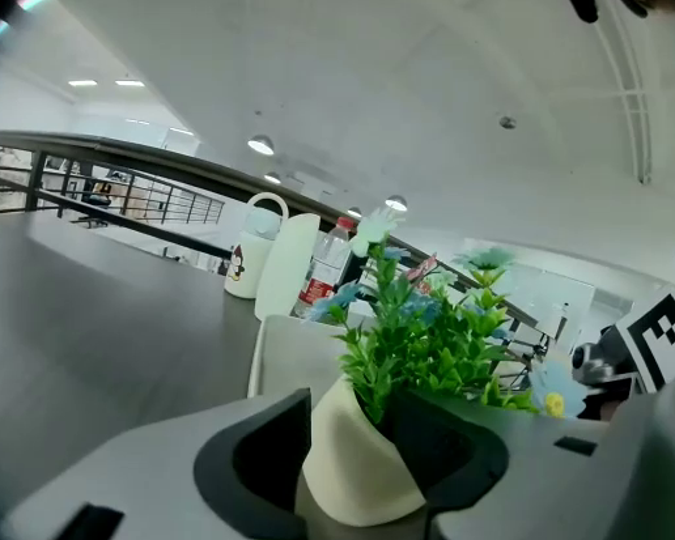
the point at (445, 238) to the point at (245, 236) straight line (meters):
4.401
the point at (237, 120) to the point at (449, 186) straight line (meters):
4.807
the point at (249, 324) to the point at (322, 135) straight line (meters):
4.971
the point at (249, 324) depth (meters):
0.303
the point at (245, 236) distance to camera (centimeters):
37.3
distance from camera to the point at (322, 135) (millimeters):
4134
